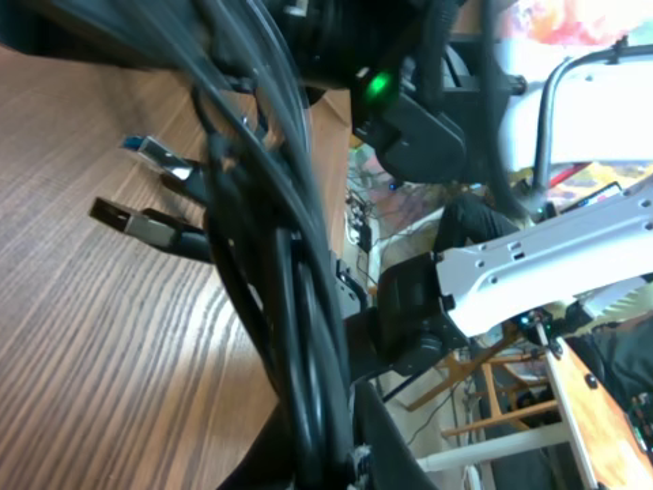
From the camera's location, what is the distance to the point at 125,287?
33.1 centimetres

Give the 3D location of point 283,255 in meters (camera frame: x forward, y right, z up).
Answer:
(0.079, -0.008, -0.002)

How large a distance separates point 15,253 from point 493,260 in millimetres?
335

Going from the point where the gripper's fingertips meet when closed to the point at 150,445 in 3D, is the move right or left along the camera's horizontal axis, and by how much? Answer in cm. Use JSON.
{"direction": "left", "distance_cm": 11.8}

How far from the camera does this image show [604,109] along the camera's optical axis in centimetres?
22.3

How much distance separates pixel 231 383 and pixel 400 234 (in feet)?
7.506

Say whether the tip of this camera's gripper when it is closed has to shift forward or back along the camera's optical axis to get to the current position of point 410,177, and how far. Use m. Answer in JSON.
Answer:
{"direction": "forward", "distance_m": 0.133}

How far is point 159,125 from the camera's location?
1.438 feet

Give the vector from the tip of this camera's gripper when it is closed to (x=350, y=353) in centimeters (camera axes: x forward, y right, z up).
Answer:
(31.6, 2.2, -6.7)

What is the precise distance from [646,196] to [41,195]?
42.4 cm

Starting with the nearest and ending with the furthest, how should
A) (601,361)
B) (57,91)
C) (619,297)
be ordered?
(57,91)
(619,297)
(601,361)

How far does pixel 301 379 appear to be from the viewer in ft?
0.235

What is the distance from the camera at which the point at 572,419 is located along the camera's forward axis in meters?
1.261

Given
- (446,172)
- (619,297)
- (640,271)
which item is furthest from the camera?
(619,297)

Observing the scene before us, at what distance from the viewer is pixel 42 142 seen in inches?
13.00

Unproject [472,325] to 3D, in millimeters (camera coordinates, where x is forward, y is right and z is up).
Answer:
(354, 118, -66)

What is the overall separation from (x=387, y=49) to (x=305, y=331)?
0.576ft

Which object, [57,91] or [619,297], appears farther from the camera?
[619,297]

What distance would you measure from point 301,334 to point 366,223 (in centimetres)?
265.2

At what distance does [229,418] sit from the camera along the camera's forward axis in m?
0.352

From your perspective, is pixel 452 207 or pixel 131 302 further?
pixel 452 207

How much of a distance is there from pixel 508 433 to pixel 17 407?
2532mm

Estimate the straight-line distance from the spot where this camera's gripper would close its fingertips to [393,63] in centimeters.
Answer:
16.6

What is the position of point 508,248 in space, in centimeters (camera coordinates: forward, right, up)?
(34.3, 14.3, -0.3)

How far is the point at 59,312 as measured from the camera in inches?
11.22

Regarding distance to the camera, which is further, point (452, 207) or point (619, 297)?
point (452, 207)

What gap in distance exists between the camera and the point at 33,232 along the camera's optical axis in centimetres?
29.6
